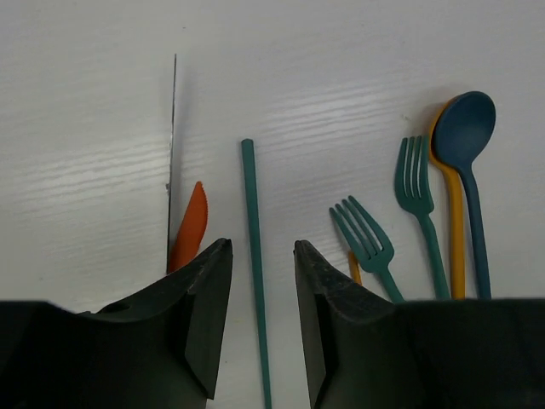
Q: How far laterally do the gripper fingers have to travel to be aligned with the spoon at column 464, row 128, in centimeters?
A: 11.6 centimeters to the right
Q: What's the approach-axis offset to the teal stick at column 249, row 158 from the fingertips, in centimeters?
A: approx. 6.0 centimeters
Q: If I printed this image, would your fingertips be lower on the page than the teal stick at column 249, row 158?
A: yes
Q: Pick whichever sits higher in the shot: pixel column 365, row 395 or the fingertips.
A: the fingertips
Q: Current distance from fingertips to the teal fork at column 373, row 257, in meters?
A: approx. 0.081 meters
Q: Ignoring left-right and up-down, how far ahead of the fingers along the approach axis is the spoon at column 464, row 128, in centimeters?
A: approx. 7.6 centimeters
